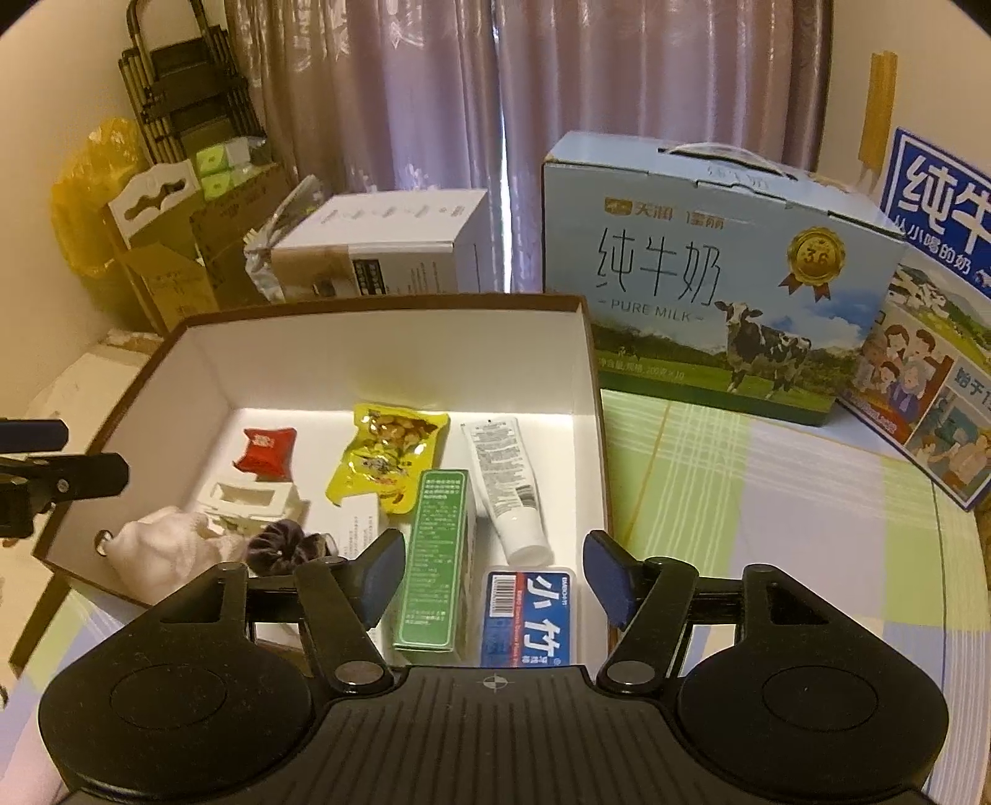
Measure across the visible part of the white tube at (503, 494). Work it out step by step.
True size ≈ 3.6 cm
Opposite edges: (485, 500), (535, 486)
Size in pixels = sqrt((535 - 485)^2 + (500 - 486)^2) = 52 px
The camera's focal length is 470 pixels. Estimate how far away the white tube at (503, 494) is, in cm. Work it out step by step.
Depth = focal length * true size / size in pixels = 470 * 3.6 / 52 = 32.5 cm
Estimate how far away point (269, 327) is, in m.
0.330
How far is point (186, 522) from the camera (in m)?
0.262
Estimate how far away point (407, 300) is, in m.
0.307
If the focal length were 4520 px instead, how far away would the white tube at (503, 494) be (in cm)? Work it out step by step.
Depth = focal length * true size / size in pixels = 4520 * 3.6 / 52 = 312.9 cm
